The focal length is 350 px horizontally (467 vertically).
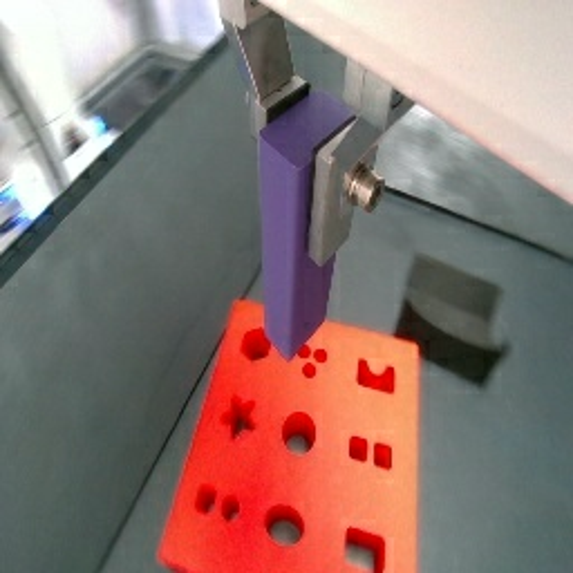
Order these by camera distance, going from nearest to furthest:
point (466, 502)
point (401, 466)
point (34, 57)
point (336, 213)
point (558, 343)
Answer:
1. point (336, 213)
2. point (401, 466)
3. point (466, 502)
4. point (34, 57)
5. point (558, 343)

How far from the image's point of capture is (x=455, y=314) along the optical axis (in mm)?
484

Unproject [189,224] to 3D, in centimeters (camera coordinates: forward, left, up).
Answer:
(46.2, 11.9, 6.3)

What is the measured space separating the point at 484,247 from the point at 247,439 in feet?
1.44

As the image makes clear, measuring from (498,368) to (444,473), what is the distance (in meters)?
0.14

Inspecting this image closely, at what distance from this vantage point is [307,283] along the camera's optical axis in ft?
0.55

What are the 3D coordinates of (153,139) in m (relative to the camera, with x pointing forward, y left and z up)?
(0.442, 0.160, 0.142)

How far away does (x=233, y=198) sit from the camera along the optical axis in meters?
0.51

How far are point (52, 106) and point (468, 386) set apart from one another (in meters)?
0.62

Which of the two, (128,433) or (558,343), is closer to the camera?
(128,433)

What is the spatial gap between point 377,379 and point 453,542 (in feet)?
0.47

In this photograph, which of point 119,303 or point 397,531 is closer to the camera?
point 397,531

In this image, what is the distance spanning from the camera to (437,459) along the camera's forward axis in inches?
15.73

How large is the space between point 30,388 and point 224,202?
0.29 metres

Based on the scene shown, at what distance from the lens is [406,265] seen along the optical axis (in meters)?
0.54

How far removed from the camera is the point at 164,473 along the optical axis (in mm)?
399

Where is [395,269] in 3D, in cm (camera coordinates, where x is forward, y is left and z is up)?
(53.4, -17.6, 2.2)

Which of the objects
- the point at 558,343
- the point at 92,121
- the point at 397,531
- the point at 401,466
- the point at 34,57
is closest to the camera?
the point at 397,531

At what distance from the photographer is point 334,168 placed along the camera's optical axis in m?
0.11

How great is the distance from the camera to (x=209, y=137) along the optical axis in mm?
496

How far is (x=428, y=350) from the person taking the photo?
448 mm

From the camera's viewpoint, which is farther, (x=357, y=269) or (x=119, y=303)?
(x=357, y=269)

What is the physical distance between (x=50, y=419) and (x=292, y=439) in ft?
0.82
